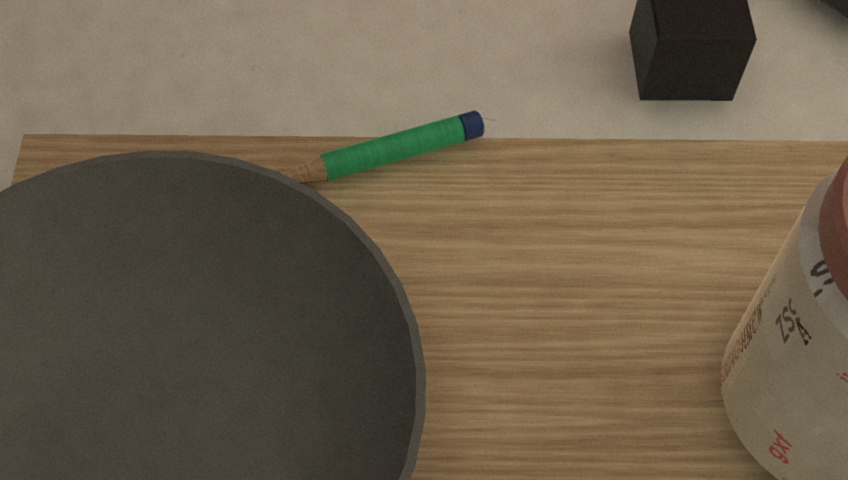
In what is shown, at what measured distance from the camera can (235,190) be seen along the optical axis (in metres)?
0.373

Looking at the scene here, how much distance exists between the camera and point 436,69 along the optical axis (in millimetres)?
448

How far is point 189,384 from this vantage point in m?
0.364

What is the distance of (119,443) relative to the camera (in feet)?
1.155

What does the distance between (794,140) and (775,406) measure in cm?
14.6

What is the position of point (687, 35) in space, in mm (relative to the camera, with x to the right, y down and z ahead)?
(101, -78, 409)

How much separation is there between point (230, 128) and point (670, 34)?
17.6cm

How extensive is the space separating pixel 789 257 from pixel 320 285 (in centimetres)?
15.3

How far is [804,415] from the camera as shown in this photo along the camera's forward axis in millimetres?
314

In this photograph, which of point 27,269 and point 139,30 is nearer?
point 27,269

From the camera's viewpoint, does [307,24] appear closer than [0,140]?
No

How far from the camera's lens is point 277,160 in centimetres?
42.1

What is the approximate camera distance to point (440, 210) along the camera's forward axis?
40.9 centimetres

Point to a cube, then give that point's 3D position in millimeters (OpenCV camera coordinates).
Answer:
(690,48), at (103, -74, 414)

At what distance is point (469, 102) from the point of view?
439mm

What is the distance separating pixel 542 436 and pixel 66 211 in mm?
181

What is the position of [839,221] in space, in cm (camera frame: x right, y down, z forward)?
(10.7, -0.5, 27.5)

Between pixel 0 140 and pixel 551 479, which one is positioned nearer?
pixel 551 479
